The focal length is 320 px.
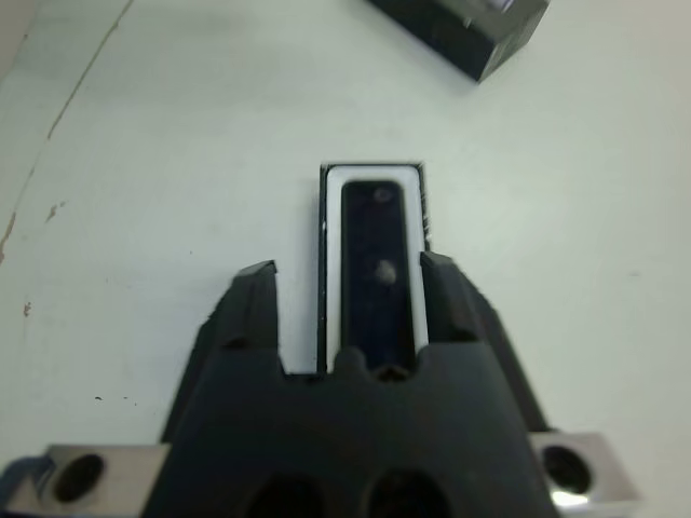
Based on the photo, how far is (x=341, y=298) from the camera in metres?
0.133

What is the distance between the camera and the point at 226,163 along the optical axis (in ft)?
0.559

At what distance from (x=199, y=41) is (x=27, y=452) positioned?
23.0 centimetres

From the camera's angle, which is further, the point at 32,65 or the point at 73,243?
the point at 32,65

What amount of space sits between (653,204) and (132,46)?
1.039 ft

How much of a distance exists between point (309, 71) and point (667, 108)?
0.739 feet

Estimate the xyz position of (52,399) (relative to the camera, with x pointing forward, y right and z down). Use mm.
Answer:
(135, -132, 53)

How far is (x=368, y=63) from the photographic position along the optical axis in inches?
7.57

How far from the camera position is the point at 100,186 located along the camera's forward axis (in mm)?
163

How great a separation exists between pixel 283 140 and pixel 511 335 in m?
0.154

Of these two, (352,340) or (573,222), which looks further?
(573,222)

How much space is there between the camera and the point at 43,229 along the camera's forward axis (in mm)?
155

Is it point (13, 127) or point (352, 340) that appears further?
point (13, 127)

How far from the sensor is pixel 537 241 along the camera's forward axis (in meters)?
0.165

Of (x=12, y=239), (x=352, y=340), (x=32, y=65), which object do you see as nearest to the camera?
(x=352, y=340)

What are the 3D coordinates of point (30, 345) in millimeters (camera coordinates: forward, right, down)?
(140, -147, 31)

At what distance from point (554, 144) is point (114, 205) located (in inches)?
9.42

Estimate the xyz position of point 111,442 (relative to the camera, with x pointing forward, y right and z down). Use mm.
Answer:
(132, -102, 69)

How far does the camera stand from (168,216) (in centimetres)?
16.1

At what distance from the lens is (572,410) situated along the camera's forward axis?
14.4 centimetres

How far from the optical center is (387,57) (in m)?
0.194

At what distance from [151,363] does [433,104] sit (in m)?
0.198

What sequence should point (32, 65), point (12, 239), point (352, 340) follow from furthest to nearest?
point (32, 65) → point (12, 239) → point (352, 340)
